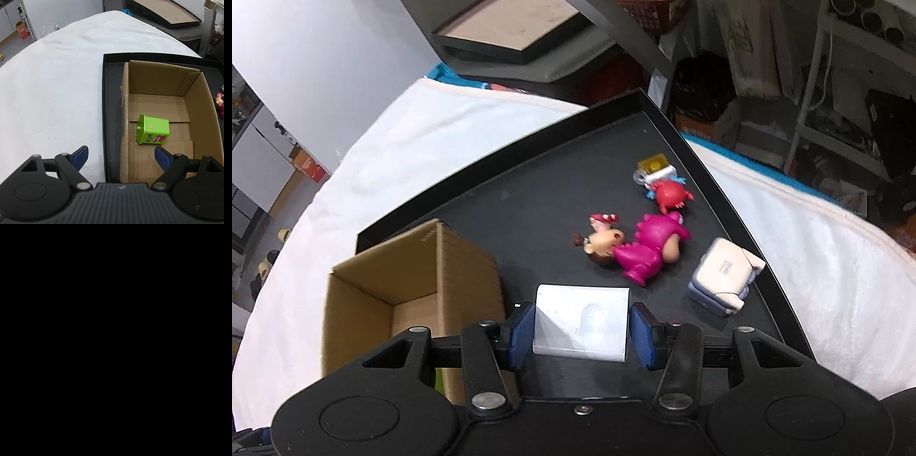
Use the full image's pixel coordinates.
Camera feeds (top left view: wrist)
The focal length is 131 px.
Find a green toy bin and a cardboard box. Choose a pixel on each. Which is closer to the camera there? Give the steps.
Green toy bin: pixel (152, 130), depth ≈ 20.3 cm
Cardboard box: pixel (158, 84), depth ≈ 25.1 cm
Compare the depths: 20.3 < 25.1
Closer: green toy bin
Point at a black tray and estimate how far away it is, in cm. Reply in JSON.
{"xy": [113, 108], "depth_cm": 27.6}
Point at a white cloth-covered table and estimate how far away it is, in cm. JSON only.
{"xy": [44, 87], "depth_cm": 30.6}
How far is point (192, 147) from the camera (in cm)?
23.1
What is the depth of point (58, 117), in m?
0.27
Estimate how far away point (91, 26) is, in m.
0.44
